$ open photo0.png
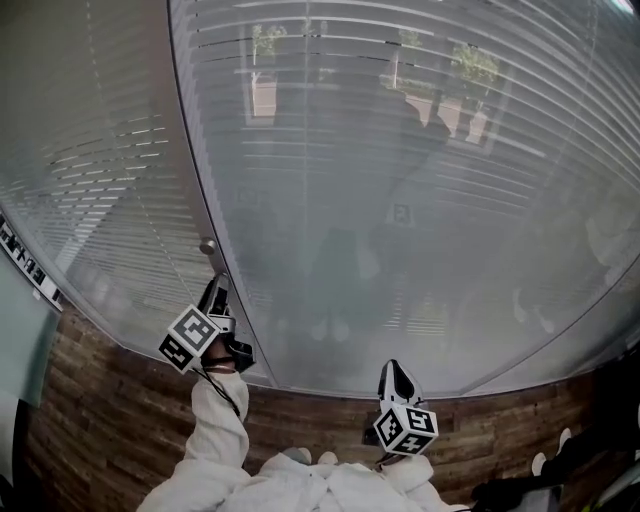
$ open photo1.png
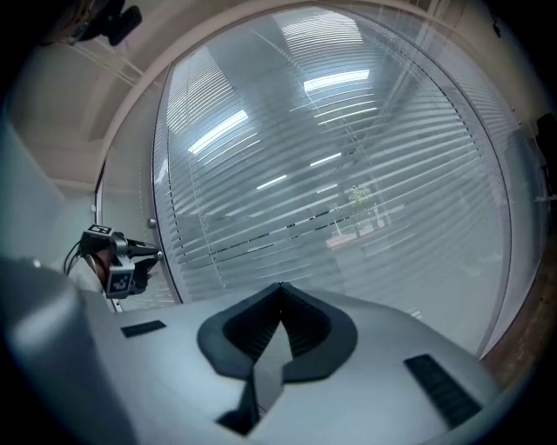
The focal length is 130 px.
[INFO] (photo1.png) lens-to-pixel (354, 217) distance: 0.21 m
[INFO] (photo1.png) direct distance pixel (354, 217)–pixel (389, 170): 0.12 m
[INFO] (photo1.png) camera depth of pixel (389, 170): 0.20 m
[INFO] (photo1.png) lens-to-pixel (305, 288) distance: 0.23 m
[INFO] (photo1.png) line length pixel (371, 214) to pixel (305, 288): 0.18 m
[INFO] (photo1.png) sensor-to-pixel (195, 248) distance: 0.30 m
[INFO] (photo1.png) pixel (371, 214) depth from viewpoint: 0.21 m
